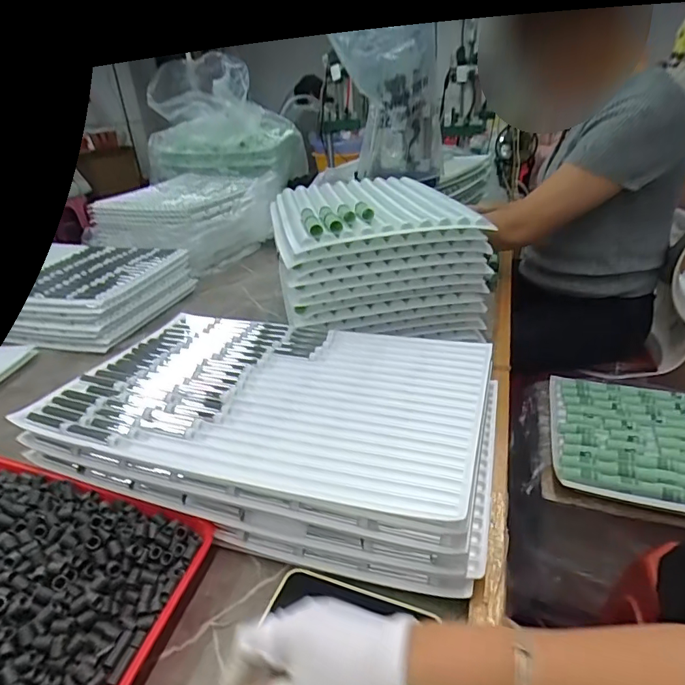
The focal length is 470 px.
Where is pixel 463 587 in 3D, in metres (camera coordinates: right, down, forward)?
(0.105, 0.212, 0.410)

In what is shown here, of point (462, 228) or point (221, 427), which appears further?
point (462, 228)

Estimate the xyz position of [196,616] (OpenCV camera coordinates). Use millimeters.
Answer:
(-134, 250, 433)

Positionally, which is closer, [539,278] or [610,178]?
[610,178]

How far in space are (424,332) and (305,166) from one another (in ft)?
4.248

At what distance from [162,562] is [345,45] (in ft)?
2.994

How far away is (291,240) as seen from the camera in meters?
0.704

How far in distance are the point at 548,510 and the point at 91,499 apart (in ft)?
2.279

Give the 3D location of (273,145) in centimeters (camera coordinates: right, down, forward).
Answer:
(-23.1, -66.1, 159.4)

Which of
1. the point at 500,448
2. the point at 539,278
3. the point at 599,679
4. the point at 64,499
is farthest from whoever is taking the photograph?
the point at 539,278

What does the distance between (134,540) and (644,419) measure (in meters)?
0.871

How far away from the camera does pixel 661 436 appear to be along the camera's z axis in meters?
0.838

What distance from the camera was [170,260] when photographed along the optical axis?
1115mm

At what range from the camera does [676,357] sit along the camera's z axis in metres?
1.109

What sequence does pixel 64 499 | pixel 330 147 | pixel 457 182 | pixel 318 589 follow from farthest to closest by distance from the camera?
pixel 330 147 > pixel 457 182 > pixel 64 499 > pixel 318 589

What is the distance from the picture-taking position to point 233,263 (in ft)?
4.303

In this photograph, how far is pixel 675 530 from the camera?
74.7cm

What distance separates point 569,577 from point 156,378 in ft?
2.660

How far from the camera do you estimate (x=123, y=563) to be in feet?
1.481

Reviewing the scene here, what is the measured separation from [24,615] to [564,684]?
41.2 cm

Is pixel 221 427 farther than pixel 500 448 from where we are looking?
No

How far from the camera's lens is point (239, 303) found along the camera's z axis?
112.5 cm

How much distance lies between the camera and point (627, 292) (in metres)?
1.033
